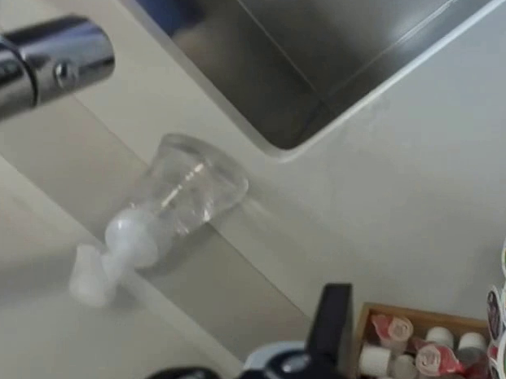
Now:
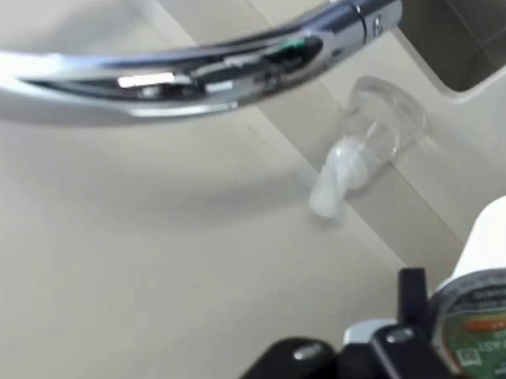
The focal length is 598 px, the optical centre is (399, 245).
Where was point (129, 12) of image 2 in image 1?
out of view
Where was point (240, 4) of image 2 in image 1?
hidden
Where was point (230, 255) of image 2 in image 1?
out of view
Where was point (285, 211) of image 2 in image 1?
[62, 297]
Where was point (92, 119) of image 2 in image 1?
out of view
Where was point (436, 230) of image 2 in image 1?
[273, 304]
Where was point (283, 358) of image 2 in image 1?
on the gripper
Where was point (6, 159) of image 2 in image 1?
out of view
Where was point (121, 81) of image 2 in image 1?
out of view
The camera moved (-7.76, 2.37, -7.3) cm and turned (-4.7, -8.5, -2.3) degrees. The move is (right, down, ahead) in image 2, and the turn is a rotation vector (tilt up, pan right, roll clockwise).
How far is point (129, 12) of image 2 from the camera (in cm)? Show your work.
Same point in image 1: out of view, so can't triangulate
Depth ≈ 49.6 cm
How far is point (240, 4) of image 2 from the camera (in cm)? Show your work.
Same point in image 1: hidden, so can't triangulate
Depth ≈ 57.8 cm
